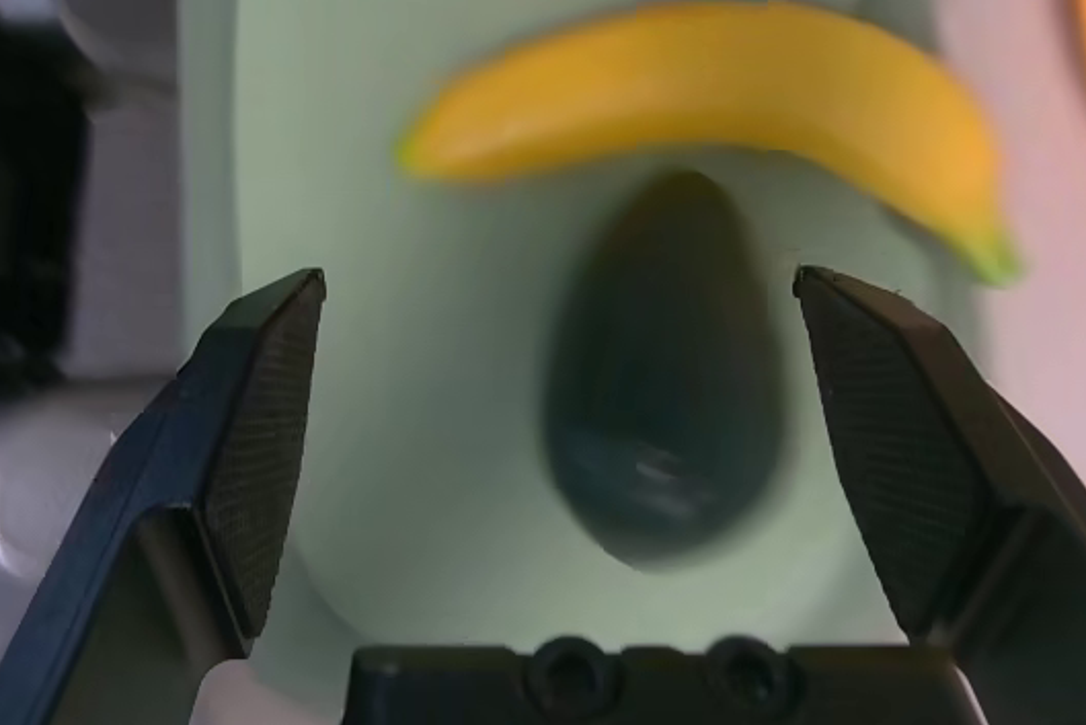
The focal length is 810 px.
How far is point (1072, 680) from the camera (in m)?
0.071
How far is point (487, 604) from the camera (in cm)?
21.4
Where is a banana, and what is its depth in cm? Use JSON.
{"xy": [807, 83], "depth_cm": 19.4}
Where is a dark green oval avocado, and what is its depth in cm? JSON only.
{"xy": [662, 434], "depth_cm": 21.4}
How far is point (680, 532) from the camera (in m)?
0.211
